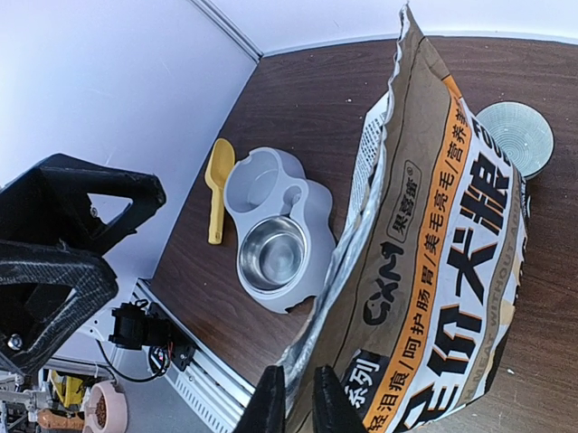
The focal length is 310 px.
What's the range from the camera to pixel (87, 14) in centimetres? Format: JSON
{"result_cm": 47.9}

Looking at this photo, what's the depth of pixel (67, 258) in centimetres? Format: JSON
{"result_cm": 8.1}

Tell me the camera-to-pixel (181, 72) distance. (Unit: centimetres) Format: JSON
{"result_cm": 69.8}

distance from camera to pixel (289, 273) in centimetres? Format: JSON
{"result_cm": 45.1}

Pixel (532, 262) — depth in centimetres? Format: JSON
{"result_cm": 28.1}

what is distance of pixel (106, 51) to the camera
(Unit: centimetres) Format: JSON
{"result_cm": 54.5}

